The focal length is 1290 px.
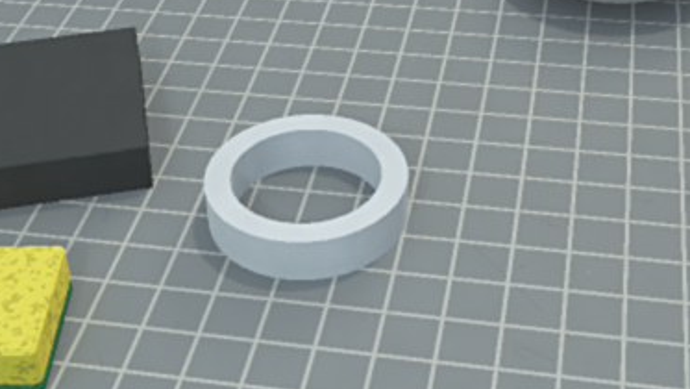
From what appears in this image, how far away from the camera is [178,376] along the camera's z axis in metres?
0.572

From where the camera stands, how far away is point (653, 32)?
0.774 m

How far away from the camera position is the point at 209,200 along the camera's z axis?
62.8 centimetres

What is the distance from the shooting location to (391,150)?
653 mm

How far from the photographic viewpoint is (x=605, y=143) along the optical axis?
69.1 centimetres

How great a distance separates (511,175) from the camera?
67.3 cm
